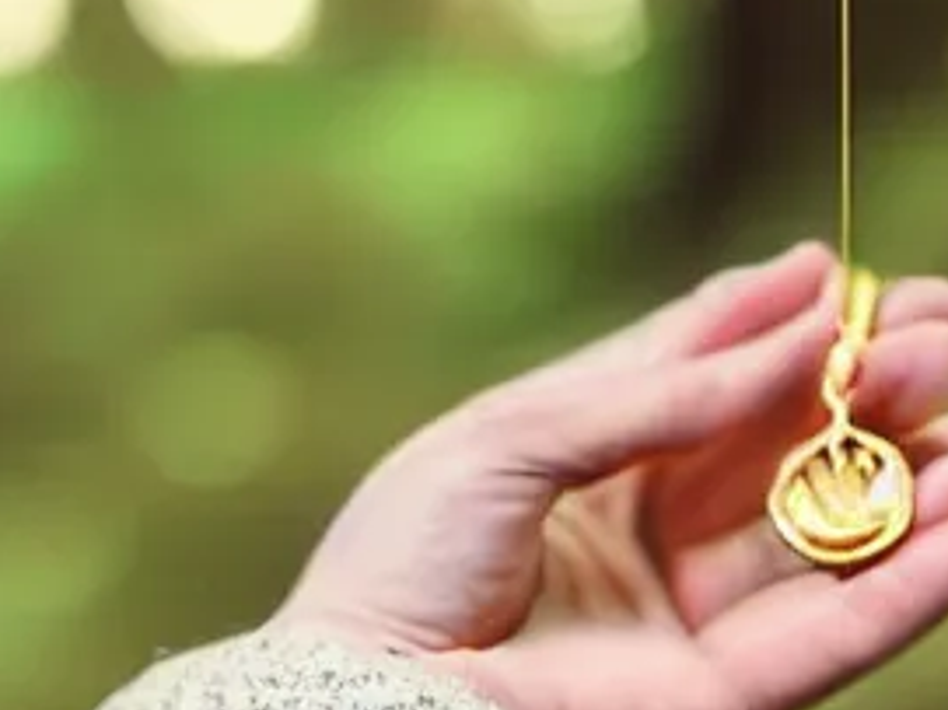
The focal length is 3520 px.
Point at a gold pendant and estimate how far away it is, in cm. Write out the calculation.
Pixel: (844, 463)
Endpoints: (837, 564), (858, 271)
Span in pixels = sqrt((858 - 837)^2 + (564 - 271)^2) = 294 px
True span ≈ 6.0 cm
Depth = focal length * true span / span in pixels = 3520 * 6.0 / 294 = 71.8 cm
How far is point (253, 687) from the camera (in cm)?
64.5
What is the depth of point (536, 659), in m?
0.709
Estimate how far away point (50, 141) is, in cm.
94.1
